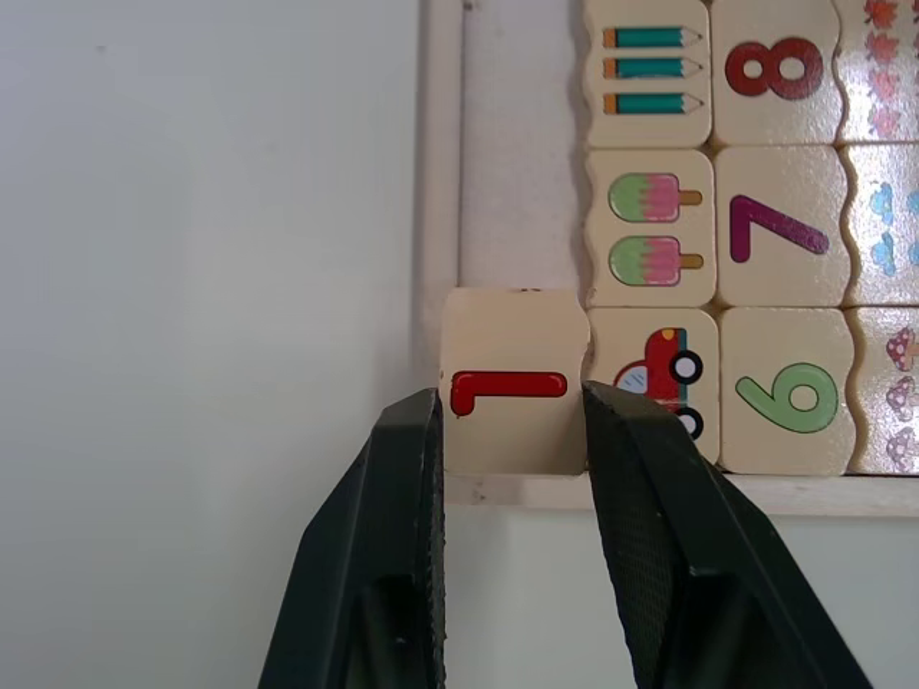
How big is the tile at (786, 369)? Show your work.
Real size: about 3.5 cm
Endpoints: (786, 308), (788, 473)
Size in pixels = sqrt((788 - 786)^2 + (473 - 308)^2) = 165 px
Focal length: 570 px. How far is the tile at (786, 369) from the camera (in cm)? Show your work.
Distance from the camera = focal length * real size / size in pixels = 570 * 3.5 / 165 = 12.1 cm
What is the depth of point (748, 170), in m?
0.124
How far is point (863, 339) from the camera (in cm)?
12.0
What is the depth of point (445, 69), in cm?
13.0
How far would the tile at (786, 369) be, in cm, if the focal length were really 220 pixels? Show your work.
Distance from the camera = focal length * real size / size in pixels = 220 * 3.5 / 165 = 4.7 cm
